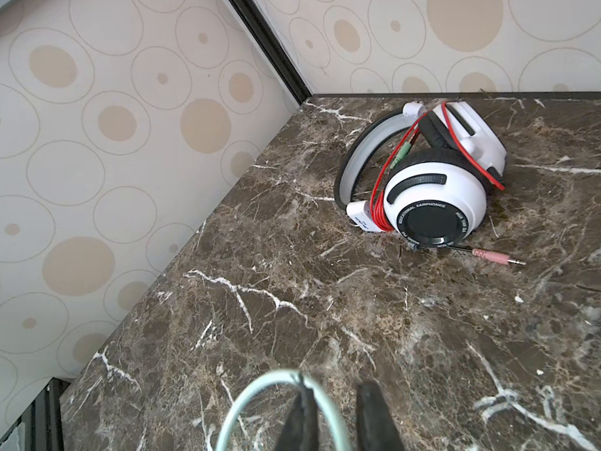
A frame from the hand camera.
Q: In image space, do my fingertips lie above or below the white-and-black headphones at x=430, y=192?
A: Below
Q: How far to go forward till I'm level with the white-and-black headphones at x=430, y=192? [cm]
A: Approximately 21.1 cm
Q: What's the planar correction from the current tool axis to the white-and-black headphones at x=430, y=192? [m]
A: Right by 0.086 m; down by 0.036 m
